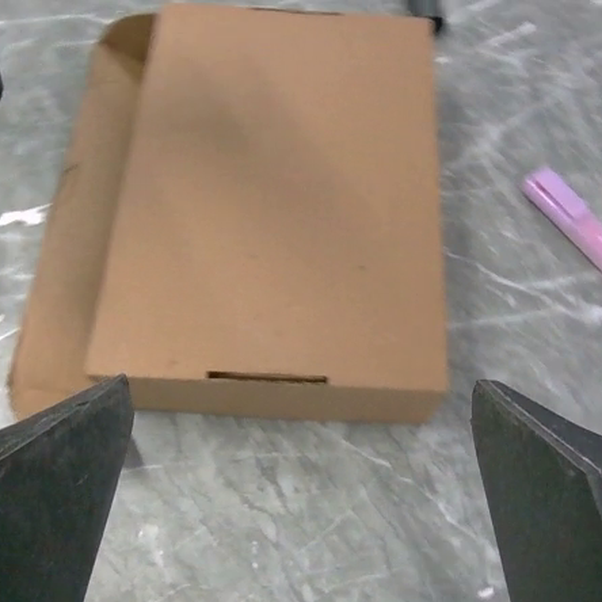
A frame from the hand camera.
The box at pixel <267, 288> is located seven inches from the end effector's fingertips.
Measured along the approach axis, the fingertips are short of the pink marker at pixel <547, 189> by ten inches.
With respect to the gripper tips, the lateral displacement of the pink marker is six inches right.
